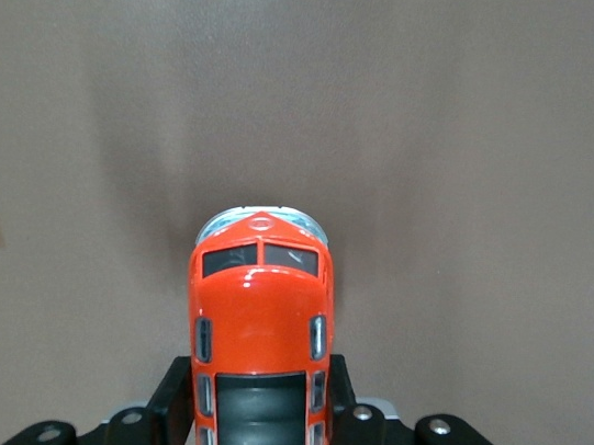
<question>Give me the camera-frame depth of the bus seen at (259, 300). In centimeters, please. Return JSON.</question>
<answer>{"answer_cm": 12.3}</answer>
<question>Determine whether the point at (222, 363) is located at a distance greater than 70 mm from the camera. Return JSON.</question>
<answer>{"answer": true}</answer>
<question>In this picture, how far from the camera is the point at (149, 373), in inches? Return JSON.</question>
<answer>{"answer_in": 7.0}</answer>
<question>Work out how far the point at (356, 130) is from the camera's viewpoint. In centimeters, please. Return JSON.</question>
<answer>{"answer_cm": 16.6}</answer>
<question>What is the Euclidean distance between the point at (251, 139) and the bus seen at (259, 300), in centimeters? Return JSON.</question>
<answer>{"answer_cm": 6.8}</answer>
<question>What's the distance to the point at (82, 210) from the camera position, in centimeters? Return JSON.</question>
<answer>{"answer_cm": 16.3}</answer>
